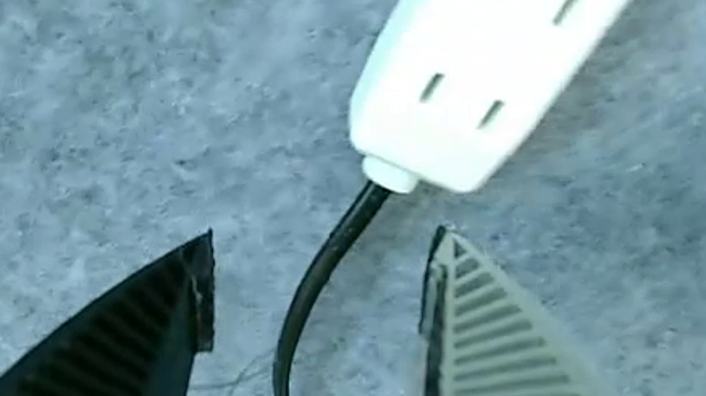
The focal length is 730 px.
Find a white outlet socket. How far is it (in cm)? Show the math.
Pixel: (490, 42)
Edge pixels: (393, 8), (554, 101)
Span in pixels = √((554 - 393)² + (101 - 8)²) = 186 px
True span ≈ 3.3 cm
Distance from the camera = focal length · true span / span in pixels = 730 · 3.3 / 186 = 13.0 cm
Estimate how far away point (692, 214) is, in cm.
16.6
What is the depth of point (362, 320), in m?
0.189
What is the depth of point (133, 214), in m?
0.171
